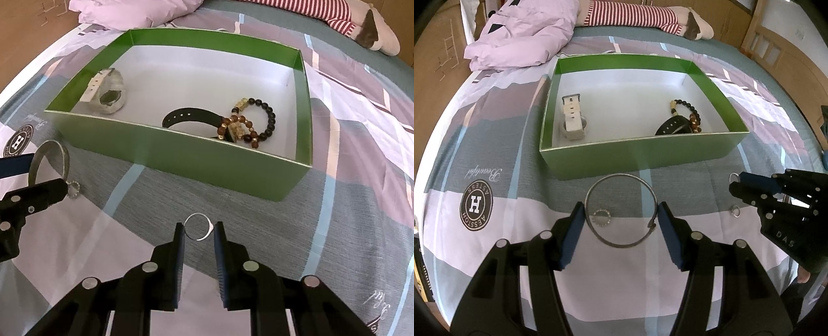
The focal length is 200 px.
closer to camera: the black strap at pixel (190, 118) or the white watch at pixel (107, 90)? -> The black strap
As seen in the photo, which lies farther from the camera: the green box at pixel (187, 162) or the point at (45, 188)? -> The green box at pixel (187, 162)
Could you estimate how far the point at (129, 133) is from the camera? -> 16.1cm
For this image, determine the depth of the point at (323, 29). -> 52.6cm
